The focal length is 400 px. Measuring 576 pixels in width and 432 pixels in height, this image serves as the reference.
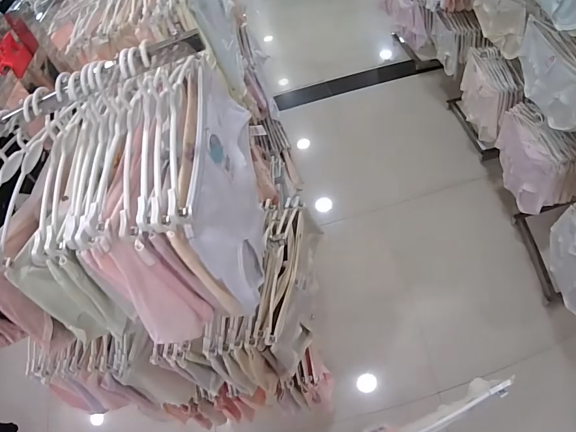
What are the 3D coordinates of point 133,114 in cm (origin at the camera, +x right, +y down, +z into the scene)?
(-14.8, -10.0, 36.1)

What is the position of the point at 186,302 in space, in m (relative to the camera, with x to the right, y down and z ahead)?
(-0.103, 0.090, 0.400)

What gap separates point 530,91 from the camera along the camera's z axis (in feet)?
3.308

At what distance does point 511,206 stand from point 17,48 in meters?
1.629

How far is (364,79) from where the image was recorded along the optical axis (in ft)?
7.095

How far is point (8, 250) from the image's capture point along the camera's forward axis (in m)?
0.362

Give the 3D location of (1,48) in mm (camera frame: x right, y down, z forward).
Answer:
(-371, -227, 397)

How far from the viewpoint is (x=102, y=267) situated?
0.314 metres

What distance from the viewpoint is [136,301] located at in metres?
0.339

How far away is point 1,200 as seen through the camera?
0.370m

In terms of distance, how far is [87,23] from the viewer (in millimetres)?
559

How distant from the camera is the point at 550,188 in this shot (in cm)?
103.6

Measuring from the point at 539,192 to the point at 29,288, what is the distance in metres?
1.321

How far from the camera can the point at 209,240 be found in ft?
1.181
